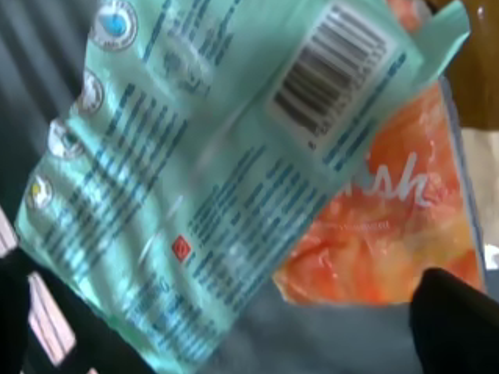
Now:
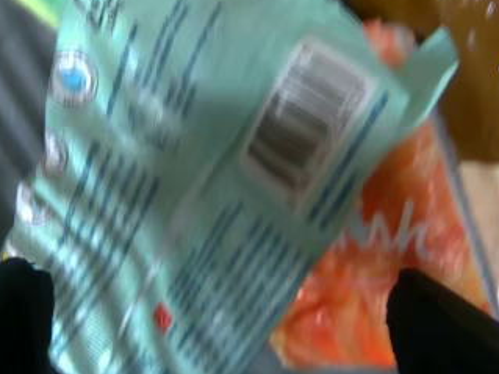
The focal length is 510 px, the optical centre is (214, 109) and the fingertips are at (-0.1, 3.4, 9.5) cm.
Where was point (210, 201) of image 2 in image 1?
[235, 142]
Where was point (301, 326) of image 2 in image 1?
[302, 266]
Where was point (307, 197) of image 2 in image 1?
[326, 142]
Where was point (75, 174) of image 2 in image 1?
[109, 113]
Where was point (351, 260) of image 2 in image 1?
[354, 207]
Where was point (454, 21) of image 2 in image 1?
out of view
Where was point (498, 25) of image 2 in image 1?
out of view
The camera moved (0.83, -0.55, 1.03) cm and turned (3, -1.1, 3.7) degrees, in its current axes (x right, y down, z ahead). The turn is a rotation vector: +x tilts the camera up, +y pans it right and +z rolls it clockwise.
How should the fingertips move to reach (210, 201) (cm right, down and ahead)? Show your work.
Same point in image 1: (235, 142)
Lens distortion: small
Without the rotation = (235, 142) rotated by (-3, 1.1, -3.7) degrees = (248, 167)
Shift in x = 248 - 210 = 38 px
Pixels from centre = 248 - 214 = 34 px
Depth = (focal length × move right - pixels from centre × move ahead) / shift = (510 × 0.83 - 34 × 1.03) / 38 = (423.3 - 35.02) / 38 = 388.28 / 38 = 10.2 cm
Right of the camera = (x - centre x) × depth / focal length = (210 - 214) × 10.2 / 510 = -0.1 cm
Down from the camera = (y - centre y) × depth / focal length = (201 - 109) × 10.2 / 510 = 1.8 cm
From the fingertips = (right, down, depth) - fingertips = (-0.1, 1.8, 10.2) - (-0.1, 3.4, 9.5) = (0.0, -1.6, 0.7) cm
Would the fingertips close on that exact spot? maybe
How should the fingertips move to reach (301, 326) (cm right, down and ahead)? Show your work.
Same point in image 1: (302, 266)
Lens distortion: small
Without the rotation = (302, 266) rotated by (-3, 1.1, -3.7) degrees = (325, 290)
Shift in y = 290 - 326 = -36 px
Pixels from centre = 290 - 109 = 181 px
Depth = (focal length × move down - pixels from centre × move ahead) / shift = (510 × (-0.55) - 181 × 1.03) / (-36) = (-280.5 - 186.43) / (-36) = -466.93 / (-36) = 13.0 cm
Right of the camera = (x - centre x) × depth / focal length = (301 - 214) × 13.0 / 510 = 2.2 cm
Down from the camera = (y - centre y) × depth / focal length = (326 - 109) × 13.0 / 510 = 5.5 cm
From the fingertips = (right, down, depth) - fingertips = (2.2, 5.5, 13.0) - (-0.1, 3.4, 9.5) = (2.3, 2.1, 3.5) cm
Would the fingertips close on that exact spot? no
